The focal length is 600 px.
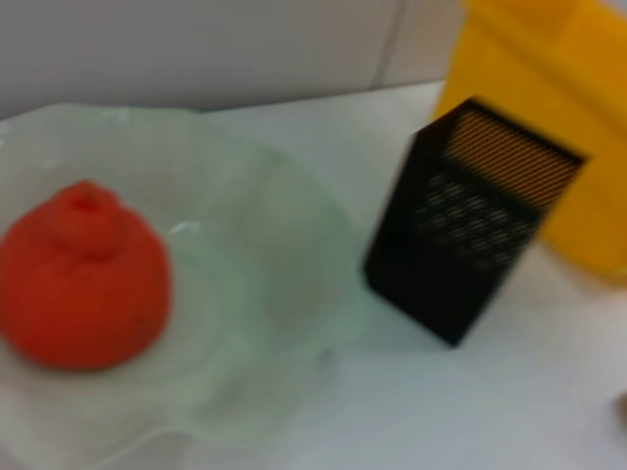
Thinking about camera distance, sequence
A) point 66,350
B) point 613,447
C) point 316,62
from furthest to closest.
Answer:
point 316,62 → point 613,447 → point 66,350

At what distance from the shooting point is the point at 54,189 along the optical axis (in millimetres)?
323

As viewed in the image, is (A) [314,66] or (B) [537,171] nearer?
(B) [537,171]

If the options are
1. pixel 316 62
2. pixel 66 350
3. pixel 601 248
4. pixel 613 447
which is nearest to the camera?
pixel 66 350

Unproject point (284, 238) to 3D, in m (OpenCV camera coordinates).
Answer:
(-0.013, 0.000, 0.335)

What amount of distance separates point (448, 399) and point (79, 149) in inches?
9.53

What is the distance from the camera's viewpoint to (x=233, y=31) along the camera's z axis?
0.440m

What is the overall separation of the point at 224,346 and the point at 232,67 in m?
0.246

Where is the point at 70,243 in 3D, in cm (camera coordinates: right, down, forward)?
(-9.5, 0.2, 24.2)

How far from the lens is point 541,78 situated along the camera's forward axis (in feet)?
1.330

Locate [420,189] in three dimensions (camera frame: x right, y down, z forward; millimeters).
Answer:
(58, -25, 306)

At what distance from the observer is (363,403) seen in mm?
302

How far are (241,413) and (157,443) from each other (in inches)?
1.56

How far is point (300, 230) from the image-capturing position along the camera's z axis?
1.089 feet

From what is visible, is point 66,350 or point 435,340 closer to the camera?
point 66,350

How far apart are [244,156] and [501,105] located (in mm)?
206

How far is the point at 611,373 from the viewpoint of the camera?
36.5 cm

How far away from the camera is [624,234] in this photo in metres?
0.376

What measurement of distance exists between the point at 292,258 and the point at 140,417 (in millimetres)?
115

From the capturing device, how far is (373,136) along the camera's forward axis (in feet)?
1.620

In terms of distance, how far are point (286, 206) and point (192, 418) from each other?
0.421 ft

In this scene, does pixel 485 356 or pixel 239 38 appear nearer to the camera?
pixel 485 356

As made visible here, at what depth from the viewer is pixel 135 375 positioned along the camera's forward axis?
28.0 cm
